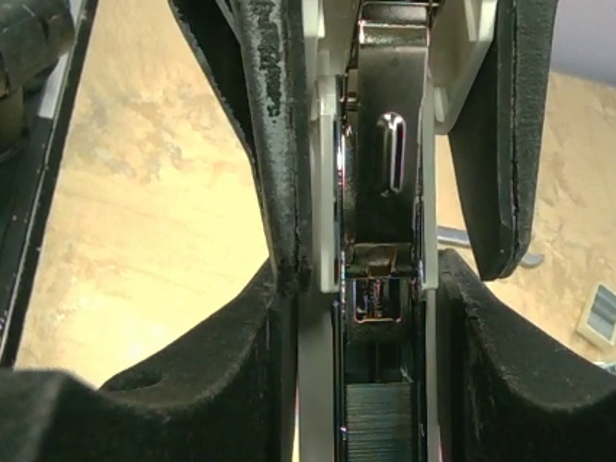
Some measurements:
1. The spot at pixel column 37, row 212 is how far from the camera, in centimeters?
43.2 cm
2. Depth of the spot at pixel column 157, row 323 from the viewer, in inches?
16.5 in
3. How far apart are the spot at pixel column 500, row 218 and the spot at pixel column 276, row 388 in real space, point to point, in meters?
0.042 m
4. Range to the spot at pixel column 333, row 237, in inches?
4.5 in
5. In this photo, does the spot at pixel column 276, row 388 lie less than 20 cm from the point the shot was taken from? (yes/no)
yes
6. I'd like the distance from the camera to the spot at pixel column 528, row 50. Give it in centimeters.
9.3 cm
